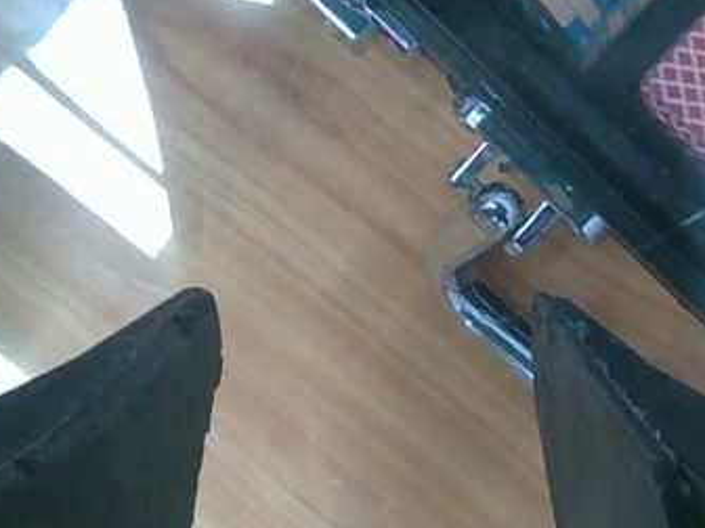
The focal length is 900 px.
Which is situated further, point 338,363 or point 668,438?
point 338,363

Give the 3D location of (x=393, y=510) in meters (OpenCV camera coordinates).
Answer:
(0.009, 0.053, 0.199)

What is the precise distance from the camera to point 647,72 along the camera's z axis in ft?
0.521

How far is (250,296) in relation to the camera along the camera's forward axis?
19.7cm

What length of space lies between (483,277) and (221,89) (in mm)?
69

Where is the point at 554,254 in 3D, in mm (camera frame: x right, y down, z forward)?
(43, -2, 187)

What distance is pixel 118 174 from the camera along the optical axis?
19.8cm

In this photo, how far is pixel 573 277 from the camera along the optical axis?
187 mm

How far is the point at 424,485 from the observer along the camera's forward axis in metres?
0.198

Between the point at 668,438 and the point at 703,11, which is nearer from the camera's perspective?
the point at 668,438

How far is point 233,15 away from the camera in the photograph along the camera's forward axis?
19.1 cm

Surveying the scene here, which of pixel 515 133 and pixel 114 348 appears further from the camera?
pixel 515 133

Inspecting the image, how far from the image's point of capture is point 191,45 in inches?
7.58

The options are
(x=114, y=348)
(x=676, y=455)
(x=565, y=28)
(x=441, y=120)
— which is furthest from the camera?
(x=441, y=120)

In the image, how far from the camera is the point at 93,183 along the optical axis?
19.8 centimetres

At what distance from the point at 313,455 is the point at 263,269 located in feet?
0.138

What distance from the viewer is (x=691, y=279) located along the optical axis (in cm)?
15.1

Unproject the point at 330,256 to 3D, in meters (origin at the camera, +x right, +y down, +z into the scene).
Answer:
(-0.004, -0.002, 0.194)

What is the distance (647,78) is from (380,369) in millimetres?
82

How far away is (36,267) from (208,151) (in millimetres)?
46

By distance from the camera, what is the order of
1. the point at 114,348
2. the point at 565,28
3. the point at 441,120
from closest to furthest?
the point at 114,348
the point at 565,28
the point at 441,120

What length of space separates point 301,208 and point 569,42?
2.84 inches

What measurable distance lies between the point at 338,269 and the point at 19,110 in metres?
0.078
